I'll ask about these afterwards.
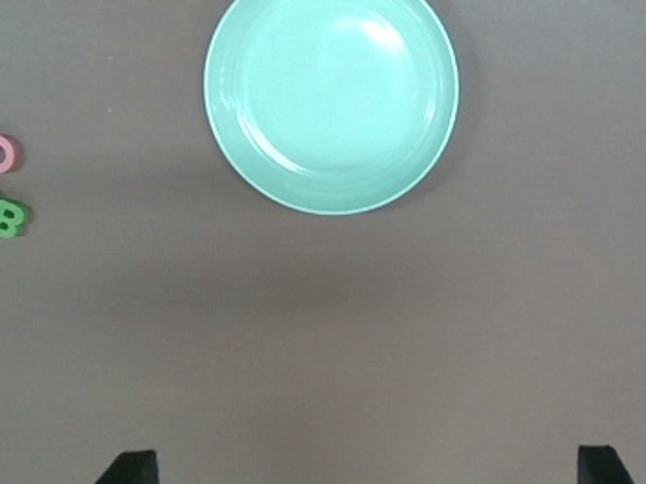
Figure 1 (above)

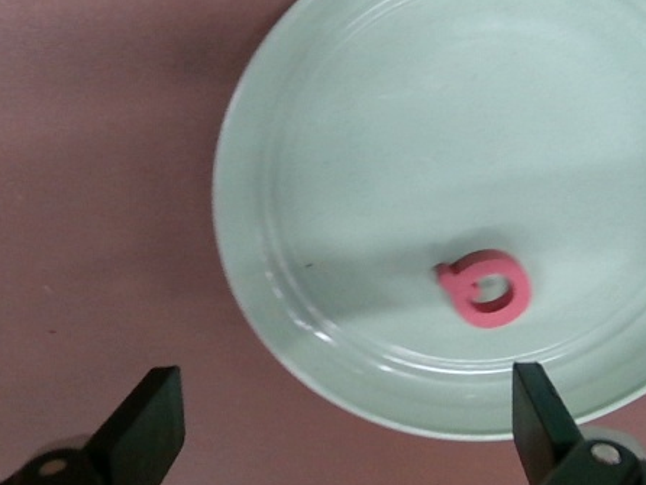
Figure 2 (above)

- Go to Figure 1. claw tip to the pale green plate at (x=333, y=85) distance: 44.1 centimeters
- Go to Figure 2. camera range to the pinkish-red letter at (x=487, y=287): 22.7 centimeters
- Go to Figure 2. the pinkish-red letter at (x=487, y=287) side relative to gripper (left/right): right
